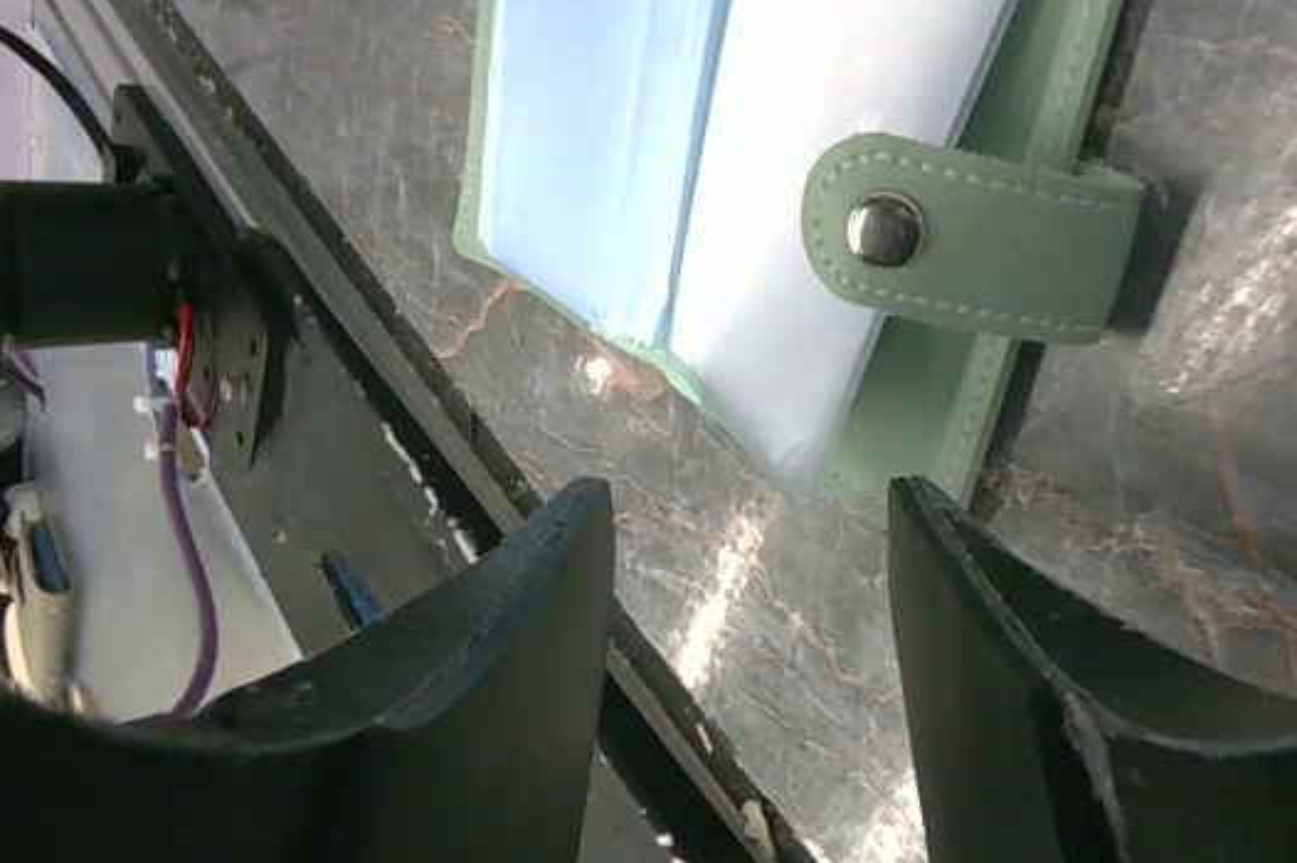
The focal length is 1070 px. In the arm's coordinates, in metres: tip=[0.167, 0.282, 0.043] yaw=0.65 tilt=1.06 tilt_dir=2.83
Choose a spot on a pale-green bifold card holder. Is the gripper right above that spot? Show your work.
Pale-green bifold card holder: pixel (970, 235)
Where the gripper would land: (807, 487)
Offset right in the picture ~ 0.031 m
Offset up in the picture ~ 0.036 m
Picture right, in the arm's axes = (cos(yaw), sin(yaw)) = (cos(0.65), sin(0.65)) = (0.796, 0.605)
Picture up, in the arm's axes = (-sin(yaw), cos(yaw)) = (-0.605, 0.796)
Move = offset right * picture right + offset up * picture up = 0.031 * (0.796, 0.605) + 0.036 * (-0.605, 0.796) = (0.003, 0.047) m
Target = tip + move = (0.167, 0.282) + (0.003, 0.047) = (0.170, 0.329) m
Distance to move = sqrt(0.003**2 + 0.047**2) = 0.047 m
Lined up (within 0.02 m)? 0.047 >= 0.02, so no
